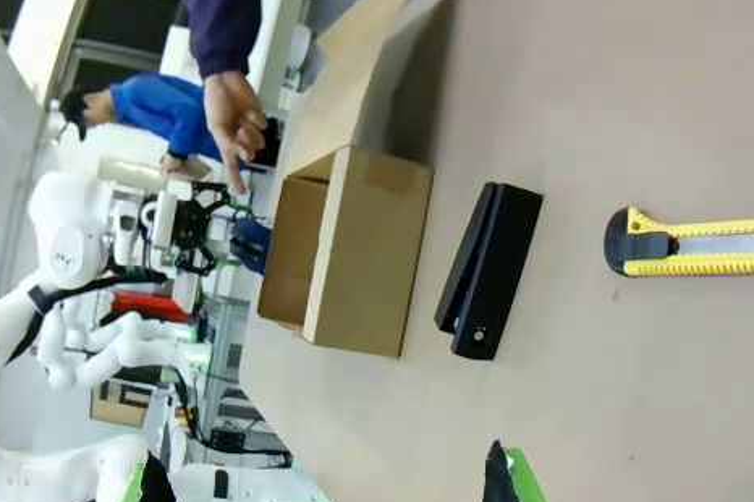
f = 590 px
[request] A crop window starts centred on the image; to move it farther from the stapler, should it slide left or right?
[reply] Left
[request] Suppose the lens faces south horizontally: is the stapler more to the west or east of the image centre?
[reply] West
